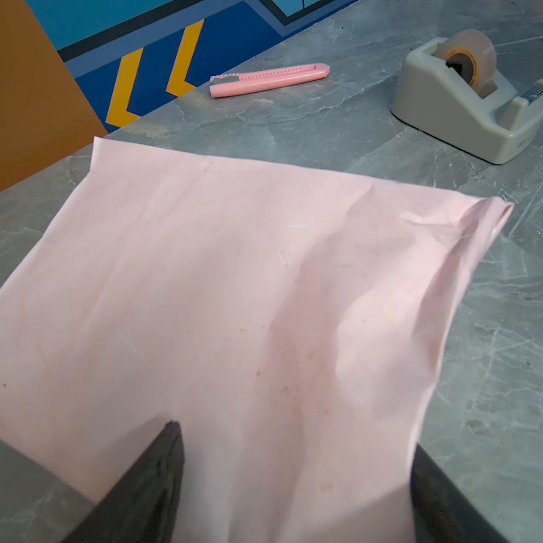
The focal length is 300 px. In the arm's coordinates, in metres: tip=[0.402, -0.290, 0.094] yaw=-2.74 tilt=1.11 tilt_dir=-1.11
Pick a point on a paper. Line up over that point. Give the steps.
Paper: pixel (218, 291)
Spot straight below the gripper: (281, 442)
Error right in the picture ≈ -0.026 m
Error up in the picture ≈ 0.051 m
Picture right, in the arm's axes = (cos(yaw), sin(yaw)) = (cos(-2.74), sin(-2.74)) = (-0.920, -0.391)
Picture up, in the arm's axes = (-sin(yaw), cos(yaw)) = (0.391, -0.920)
Move = error right × picture right + error up × picture up = -0.026 × (-0.920, -0.391) + 0.051 × (0.391, -0.920) = (0.044, -0.037) m
Goal = tip + move = (0.402, -0.290) + (0.044, -0.037) = (0.446, -0.327) m
Distance to move = √(0.044² + (-0.037)²) = 0.057 m
Lined up to begin with (within 0.02 m)? 0.057 ≥ 0.02, so no
